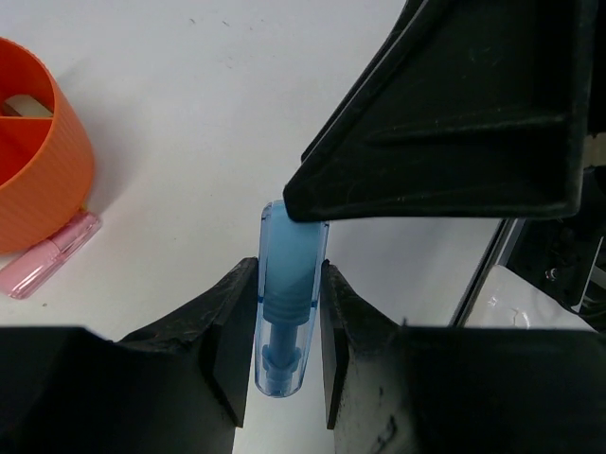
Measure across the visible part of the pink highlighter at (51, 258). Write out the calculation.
True size ≈ 2.4 cm
Opposite edges: (40, 242), (59, 268)
Apparent size = √((59 - 40)² + (268 - 242)²) = 32 px
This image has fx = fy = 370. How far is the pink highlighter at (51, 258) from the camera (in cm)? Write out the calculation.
Depth = focal length · true size / apparent size = 370 · 2.4 / 32 = 27.8 cm
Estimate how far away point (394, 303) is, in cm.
32.6
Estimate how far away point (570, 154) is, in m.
0.09
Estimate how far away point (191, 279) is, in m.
0.31
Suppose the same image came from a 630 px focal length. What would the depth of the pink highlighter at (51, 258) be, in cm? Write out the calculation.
Depth = focal length · true size / apparent size = 630 · 2.4 / 32 = 47.2 cm
